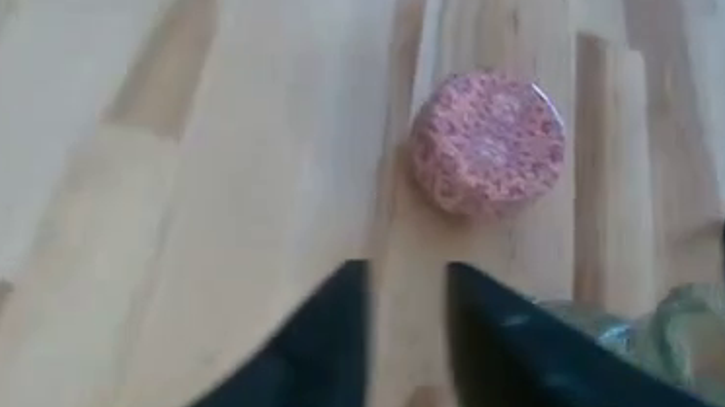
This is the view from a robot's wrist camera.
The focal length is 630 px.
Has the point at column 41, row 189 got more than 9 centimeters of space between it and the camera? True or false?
true
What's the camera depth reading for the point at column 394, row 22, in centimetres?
about 30.0 centimeters
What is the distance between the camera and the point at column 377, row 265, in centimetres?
about 25.5 centimeters
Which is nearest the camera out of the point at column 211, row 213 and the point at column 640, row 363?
the point at column 640, row 363
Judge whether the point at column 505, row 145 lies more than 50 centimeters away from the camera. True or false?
false
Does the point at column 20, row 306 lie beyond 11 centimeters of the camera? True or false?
true
